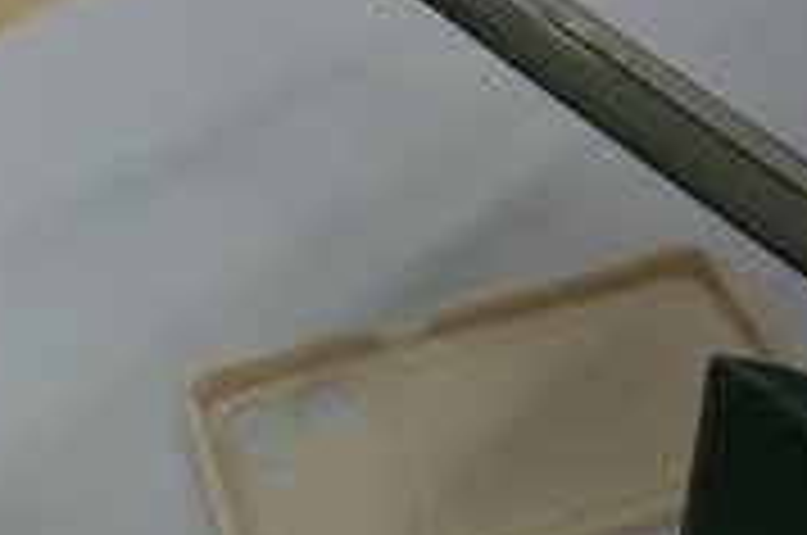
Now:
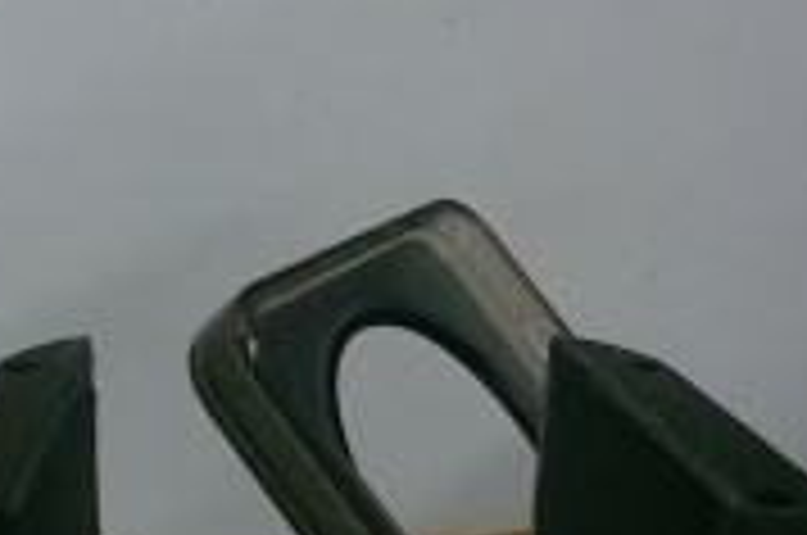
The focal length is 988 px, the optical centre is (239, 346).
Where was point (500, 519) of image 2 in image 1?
[528, 294]
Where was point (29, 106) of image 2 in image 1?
[112, 93]
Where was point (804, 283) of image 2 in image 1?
[755, 115]
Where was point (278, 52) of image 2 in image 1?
[299, 32]
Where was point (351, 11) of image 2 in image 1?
out of view
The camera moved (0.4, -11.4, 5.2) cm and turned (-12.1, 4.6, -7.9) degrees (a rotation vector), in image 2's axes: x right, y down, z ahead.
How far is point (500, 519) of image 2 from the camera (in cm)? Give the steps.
In image 1: (528, 294)
Lens distortion: small
Without the rotation = (528, 294) rotated by (12.1, -4.6, 7.9) degrees = (470, 119)
Parallax in y = 119 - 519 = -400 px
Pixels from centre = 119 - 346 = -227 px
Depth = (focal length * move down - pixels from centre * move ahead) / parallax = (988 * (-11.4) - (-227) * 5.2) / (-400) = (-11263.2 - (-1180.4)) / (-400) = -10082.8 / (-400) = 25.2 cm
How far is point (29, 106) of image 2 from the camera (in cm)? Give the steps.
In image 1: (112, 93)
Lens distortion: small
Without the rotation = (112, 93) rotated by (12.1, -4.6, 7.9) degrees = (71, -173)
Parallax in y = -173 - 106 = -279 px
Pixels from centre = -173 - 346 = -519 px
Depth = (focal length * move down - pixels from centre * move ahead) / parallax = (988 * (-11.4) - (-519) * 5.2) / (-279) = (-11263.2 - (-2698.8)) / (-279) = -8564.4 / (-279) = 30.7 cm
